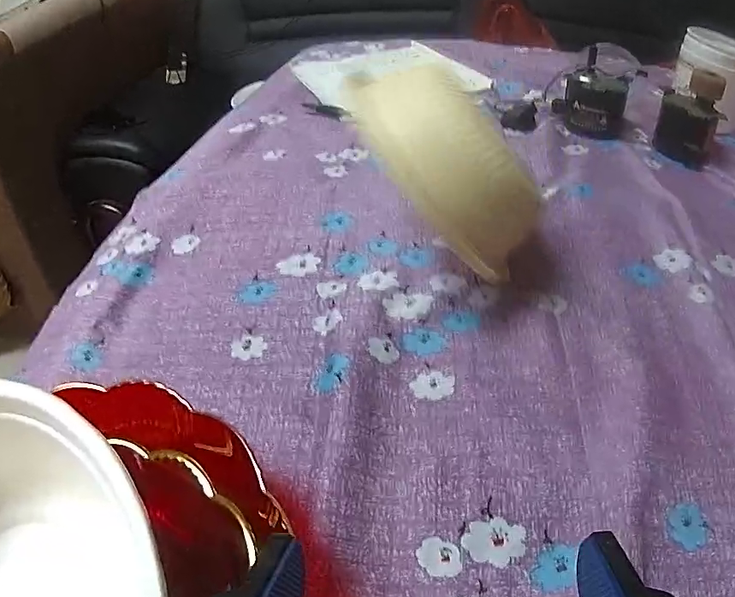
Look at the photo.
The distance between the lens and pixel (576, 381) is 25 centimetres.
As far as I can tell, pixel (684, 361) is 25 centimetres from the camera.
In the real scene, pixel (212, 24) and pixel (342, 47) are separated by 98 centimetres, point to point.
Seen from the camera, pixel (342, 47) lies at a depth of 69 centimetres.
